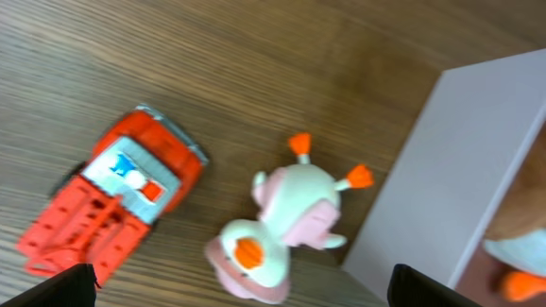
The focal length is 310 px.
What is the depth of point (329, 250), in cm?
25.9
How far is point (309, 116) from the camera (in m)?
0.24
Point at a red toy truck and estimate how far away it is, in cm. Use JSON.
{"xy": [128, 185], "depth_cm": 14.8}
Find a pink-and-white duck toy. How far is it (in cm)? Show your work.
Position in the image: (295, 194)
Edges: (238, 296), (325, 172)
Apparent size = √((325 − 238)² + (296 − 172)²) = 151 px
Real size ≈ 9.9 cm
Distance = focal length × real size ÷ apparent size = 310 × 9.9 ÷ 151 = 20.3 cm
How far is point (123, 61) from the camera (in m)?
0.20
